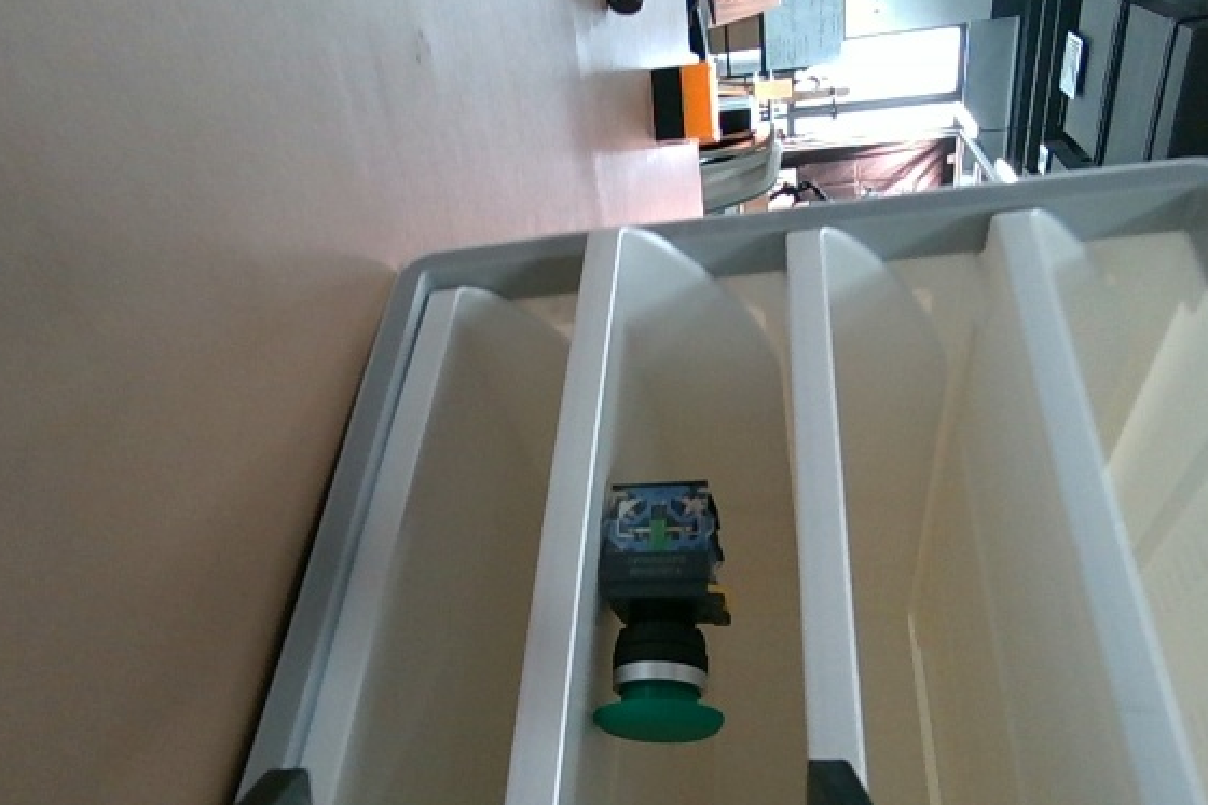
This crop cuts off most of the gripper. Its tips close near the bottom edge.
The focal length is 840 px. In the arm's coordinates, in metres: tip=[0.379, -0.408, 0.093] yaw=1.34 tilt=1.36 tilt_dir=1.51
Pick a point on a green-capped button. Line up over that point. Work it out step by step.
Green-capped button: at (659, 631)
Where the gripper would land: (143, 760)
Offset right in the image ≈ 0.083 m
Offset up in the image ≈ 0.020 m
Image right, in the arm's axes = (cos(yaw), sin(yaw)) = (cos(1.34), sin(1.34)) = (0.229, 0.973)
Image up, in the arm's axes = (-sin(yaw), cos(yaw)) = (-0.973, 0.229)
Move = offset right × image right + offset up × image up = 0.083 × (0.229, 0.973) + 0.020 × (-0.973, 0.229) = (0.000, 0.085) m
Goal = tip + move = (0.379, -0.408) + (0.000, 0.085) = (0.379, -0.323) m
Distance to move = √(0.000² + 0.085²) = 0.085 m
Lined up before moving (within 0.02 m)? 0.085 ≥ 0.02, so no
